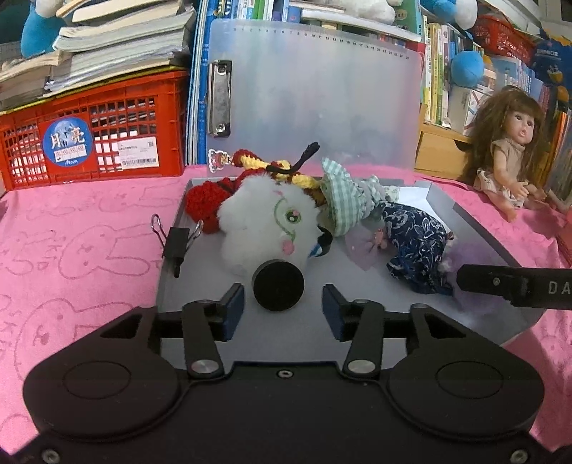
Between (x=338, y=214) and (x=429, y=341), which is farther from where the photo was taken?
(x=338, y=214)

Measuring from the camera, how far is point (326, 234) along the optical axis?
0.231 metres

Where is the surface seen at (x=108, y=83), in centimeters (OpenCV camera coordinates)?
(-22.1, -17.7, 24.6)

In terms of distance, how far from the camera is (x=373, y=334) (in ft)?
0.243

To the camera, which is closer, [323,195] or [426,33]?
[323,195]

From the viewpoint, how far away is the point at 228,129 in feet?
1.016

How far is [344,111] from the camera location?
0.348 m

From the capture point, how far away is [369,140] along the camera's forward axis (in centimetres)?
37.3

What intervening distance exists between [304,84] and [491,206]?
14.34 inches

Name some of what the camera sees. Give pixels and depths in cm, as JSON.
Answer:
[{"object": "white plush", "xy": [266, 223], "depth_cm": 18.9}, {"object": "black disc", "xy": [279, 286], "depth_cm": 16.7}]

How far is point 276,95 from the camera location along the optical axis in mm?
320

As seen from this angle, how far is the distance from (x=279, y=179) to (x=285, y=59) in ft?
0.617

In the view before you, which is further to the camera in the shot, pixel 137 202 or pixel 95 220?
pixel 137 202

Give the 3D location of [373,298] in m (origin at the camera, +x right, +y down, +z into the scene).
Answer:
(0.067, 0.056, 0.188)

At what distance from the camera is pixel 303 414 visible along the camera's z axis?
0.145 feet

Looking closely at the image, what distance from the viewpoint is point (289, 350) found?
0.149 m

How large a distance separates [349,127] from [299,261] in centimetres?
25.6

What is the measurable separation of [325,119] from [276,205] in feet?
0.697
